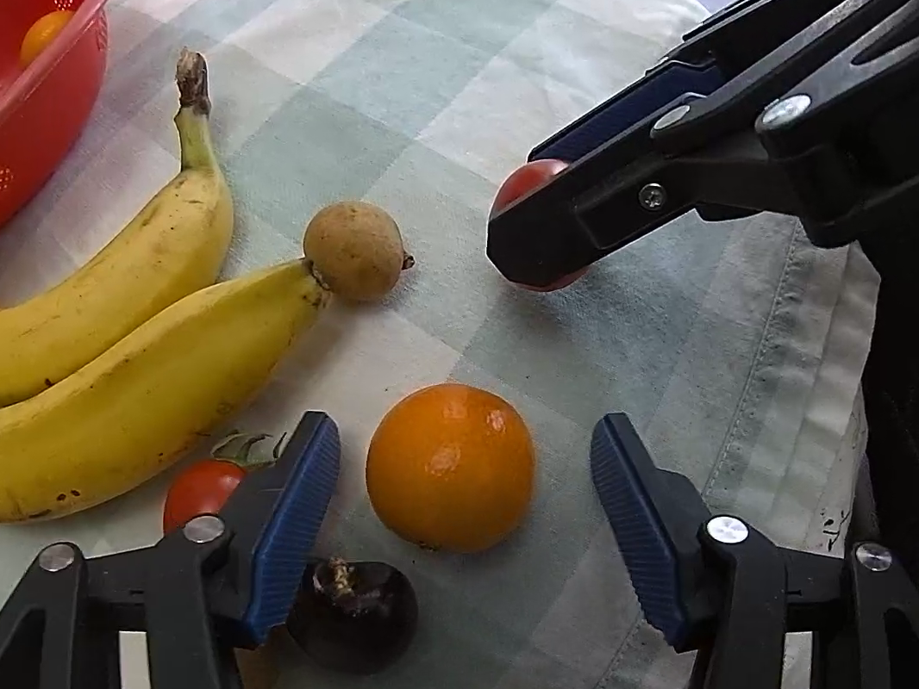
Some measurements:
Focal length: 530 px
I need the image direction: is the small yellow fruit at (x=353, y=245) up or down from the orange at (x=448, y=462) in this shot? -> up
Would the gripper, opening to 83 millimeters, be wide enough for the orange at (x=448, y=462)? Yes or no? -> yes
